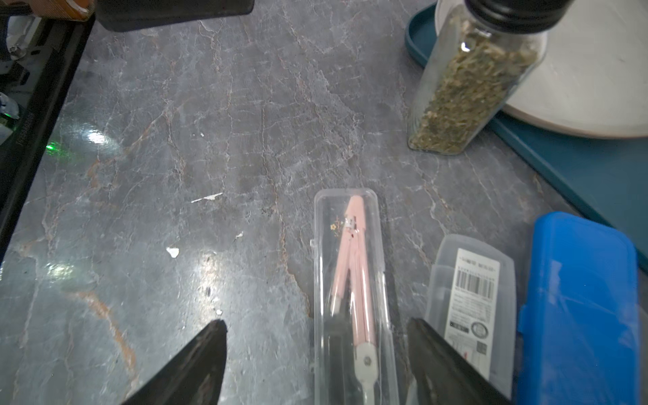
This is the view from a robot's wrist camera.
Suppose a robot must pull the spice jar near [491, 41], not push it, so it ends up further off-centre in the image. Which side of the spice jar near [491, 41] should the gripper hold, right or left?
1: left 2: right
2
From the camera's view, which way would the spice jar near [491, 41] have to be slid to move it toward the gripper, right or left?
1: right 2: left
2
